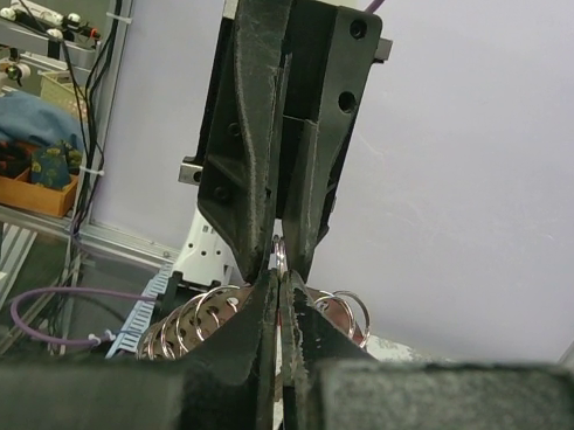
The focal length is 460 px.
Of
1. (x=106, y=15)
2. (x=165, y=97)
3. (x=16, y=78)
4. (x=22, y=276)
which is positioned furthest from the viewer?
(x=16, y=78)

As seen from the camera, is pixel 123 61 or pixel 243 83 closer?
pixel 243 83

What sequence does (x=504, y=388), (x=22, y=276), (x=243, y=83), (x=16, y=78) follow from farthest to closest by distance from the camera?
(x=16, y=78) → (x=22, y=276) → (x=243, y=83) → (x=504, y=388)

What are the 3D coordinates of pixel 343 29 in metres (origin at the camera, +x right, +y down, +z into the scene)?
(0.023, -0.078, 0.193)

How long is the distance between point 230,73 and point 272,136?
4.5cm

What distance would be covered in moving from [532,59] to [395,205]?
1.040 ft

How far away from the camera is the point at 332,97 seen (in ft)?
0.617

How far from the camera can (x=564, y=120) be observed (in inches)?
29.91

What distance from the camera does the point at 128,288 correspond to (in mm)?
798

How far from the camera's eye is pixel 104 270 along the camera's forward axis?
832 mm

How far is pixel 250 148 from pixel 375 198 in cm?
67.8

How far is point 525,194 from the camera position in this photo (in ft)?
2.662

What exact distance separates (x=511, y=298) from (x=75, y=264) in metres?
0.824

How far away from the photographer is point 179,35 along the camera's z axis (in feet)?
2.368

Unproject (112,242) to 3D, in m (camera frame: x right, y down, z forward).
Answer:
(-0.316, 0.050, 0.826)

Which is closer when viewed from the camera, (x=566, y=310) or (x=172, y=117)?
(x=172, y=117)

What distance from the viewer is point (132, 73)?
746 millimetres

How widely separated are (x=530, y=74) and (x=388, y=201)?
0.996 feet

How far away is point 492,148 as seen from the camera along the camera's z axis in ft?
2.567

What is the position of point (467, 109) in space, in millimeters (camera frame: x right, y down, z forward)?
(298, -175, 759)

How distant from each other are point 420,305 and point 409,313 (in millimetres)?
27

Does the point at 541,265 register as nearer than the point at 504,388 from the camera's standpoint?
No

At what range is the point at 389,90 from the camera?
2.470ft
